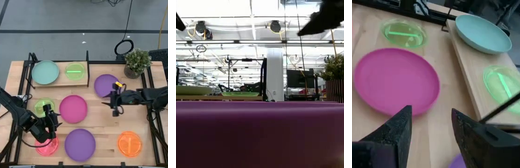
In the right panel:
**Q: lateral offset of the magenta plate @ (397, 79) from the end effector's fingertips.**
54mm to the left

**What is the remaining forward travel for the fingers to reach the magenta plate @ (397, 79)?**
242mm

